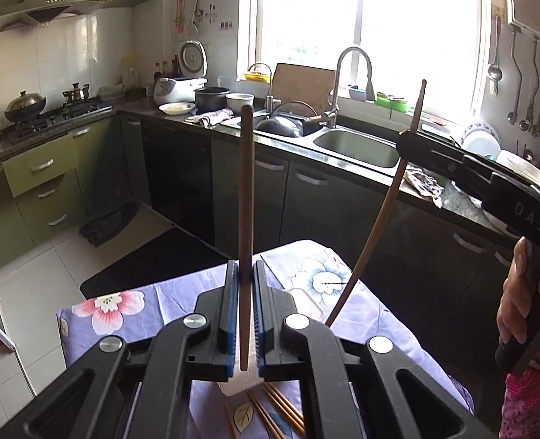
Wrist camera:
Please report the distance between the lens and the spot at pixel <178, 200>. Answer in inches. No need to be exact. 60
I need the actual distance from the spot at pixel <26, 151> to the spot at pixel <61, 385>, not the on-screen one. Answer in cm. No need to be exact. 160
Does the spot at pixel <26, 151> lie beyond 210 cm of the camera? no
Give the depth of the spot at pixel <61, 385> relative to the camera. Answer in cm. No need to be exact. 4
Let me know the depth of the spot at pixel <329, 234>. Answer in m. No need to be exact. 1.01
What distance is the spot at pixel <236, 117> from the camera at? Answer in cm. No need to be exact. 125
